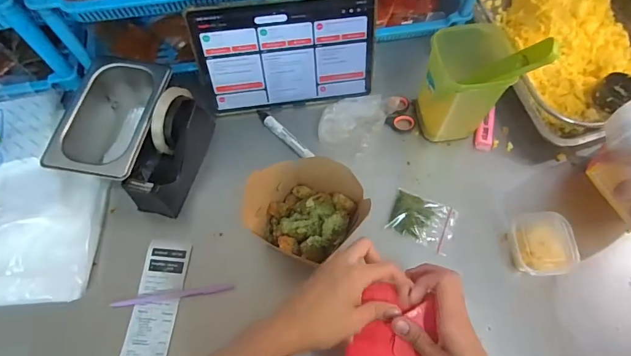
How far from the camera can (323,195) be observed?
54.7 cm

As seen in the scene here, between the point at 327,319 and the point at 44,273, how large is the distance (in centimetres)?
39.2

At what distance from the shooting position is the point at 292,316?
1.200ft

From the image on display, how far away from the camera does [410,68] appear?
28.06 inches

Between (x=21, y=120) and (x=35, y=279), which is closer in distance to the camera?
(x=35, y=279)

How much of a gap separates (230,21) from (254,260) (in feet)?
1.186

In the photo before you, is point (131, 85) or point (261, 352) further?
point (131, 85)

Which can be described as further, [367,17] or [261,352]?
[367,17]

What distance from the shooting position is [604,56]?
62.5 cm

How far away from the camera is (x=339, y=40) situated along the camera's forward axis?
579 millimetres

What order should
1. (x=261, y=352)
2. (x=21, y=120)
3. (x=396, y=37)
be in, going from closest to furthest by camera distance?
(x=261, y=352) < (x=21, y=120) < (x=396, y=37)

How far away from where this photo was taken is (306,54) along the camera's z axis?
1.922 feet

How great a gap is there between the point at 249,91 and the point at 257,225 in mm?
215

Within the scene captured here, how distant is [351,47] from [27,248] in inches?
20.08

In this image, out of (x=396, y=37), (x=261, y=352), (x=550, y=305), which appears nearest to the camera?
(x=261, y=352)

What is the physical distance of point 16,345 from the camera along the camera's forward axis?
1.817 feet

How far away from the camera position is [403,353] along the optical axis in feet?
1.302

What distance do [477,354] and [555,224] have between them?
0.774ft

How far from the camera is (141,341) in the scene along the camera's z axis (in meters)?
0.513

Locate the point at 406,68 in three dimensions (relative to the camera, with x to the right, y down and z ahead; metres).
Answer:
(0.162, -0.194, 0.713)

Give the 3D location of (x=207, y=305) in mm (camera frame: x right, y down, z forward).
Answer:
(-135, 159, 520)

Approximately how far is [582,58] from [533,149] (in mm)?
182

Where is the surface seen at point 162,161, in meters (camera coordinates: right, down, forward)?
(-0.201, -0.022, 0.543)
